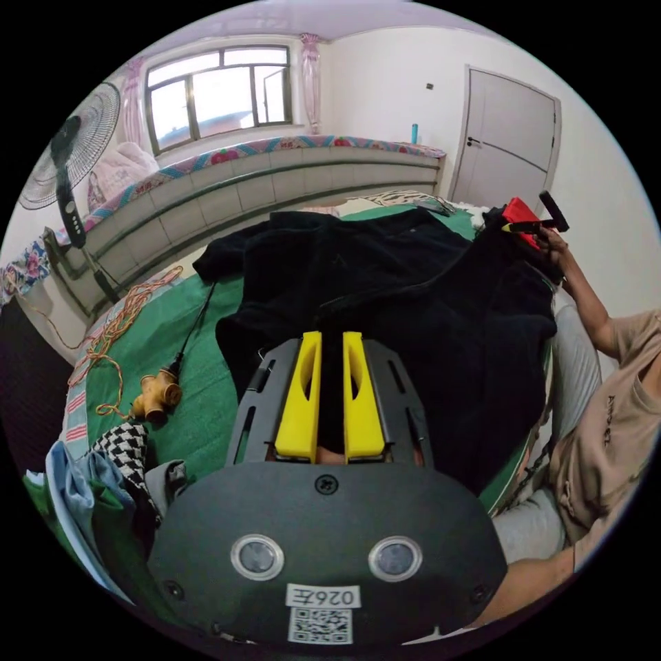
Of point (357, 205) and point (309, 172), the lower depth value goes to point (357, 205).
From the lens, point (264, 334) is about thirty centimetres away.
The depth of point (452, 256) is forty-eight centimetres.
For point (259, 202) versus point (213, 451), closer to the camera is point (213, 451).
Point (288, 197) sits one hundred thirteen centimetres from the camera.
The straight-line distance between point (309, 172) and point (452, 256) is one hundred twenty-two centimetres.
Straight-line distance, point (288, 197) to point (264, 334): one hundred twenty-nine centimetres.
